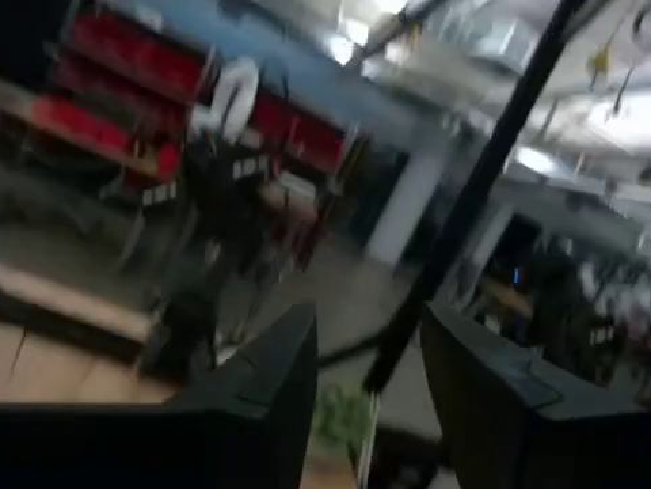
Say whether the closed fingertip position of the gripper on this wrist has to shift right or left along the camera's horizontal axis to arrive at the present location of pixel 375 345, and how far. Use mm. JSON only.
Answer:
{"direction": "right", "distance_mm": 83}

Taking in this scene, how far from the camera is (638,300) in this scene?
3.807 metres

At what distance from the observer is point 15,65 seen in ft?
9.352

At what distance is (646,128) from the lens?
3.536 metres

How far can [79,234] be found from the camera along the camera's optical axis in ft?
10.687

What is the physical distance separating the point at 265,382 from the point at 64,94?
359.0cm

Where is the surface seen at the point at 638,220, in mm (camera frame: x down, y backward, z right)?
(-226, -4065, 2978)

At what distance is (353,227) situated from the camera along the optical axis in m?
4.426

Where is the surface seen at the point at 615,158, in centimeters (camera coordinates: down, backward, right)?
(-80.6, -400.9, 271.2)

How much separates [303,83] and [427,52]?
112.9cm

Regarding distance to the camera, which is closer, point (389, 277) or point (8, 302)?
point (8, 302)

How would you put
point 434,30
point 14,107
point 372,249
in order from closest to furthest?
point 14,107 < point 434,30 < point 372,249

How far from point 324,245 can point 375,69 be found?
1739 millimetres

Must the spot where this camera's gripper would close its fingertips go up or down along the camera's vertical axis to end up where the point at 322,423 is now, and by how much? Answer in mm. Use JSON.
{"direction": "down", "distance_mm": 268}

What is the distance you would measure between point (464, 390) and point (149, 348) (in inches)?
30.77

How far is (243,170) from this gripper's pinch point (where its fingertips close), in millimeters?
499

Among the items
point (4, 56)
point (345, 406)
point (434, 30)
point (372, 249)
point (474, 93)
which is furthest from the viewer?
point (372, 249)

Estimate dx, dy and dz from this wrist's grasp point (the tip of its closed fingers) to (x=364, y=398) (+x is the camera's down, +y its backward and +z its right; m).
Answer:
(0.242, -0.634, 0.053)

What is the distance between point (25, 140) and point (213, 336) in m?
2.809

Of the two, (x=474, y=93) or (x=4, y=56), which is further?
(x=474, y=93)

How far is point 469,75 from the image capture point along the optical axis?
12.749ft

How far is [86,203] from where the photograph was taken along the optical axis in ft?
11.011

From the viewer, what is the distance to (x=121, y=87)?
328.5 cm

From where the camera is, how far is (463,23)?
136.79 inches

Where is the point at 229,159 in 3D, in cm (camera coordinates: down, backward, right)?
(-11.1, -58.2, -12.5)

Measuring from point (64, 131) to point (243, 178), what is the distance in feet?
8.608
